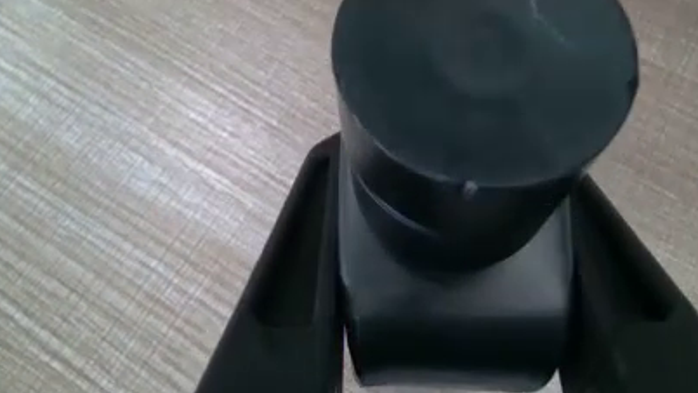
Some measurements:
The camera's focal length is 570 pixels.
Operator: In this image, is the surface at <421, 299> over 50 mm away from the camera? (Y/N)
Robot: Y
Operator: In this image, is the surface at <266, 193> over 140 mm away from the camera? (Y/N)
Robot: Y
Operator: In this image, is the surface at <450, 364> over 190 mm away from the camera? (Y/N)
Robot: N
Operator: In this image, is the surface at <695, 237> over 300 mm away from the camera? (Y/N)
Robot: N
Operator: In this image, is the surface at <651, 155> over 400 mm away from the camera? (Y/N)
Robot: N
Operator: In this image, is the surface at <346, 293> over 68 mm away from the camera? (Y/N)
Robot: Y
